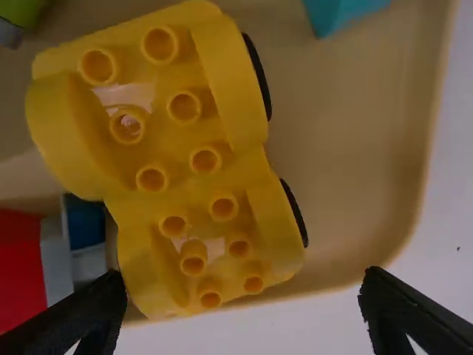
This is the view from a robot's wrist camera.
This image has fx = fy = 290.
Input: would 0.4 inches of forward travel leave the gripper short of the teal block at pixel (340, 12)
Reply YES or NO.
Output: YES.
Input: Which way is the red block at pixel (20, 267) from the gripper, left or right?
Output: Left.
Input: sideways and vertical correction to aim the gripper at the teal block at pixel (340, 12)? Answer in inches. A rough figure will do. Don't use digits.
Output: One inch to the right / three inches up.
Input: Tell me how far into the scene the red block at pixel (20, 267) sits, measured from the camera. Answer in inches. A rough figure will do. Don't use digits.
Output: Four inches.
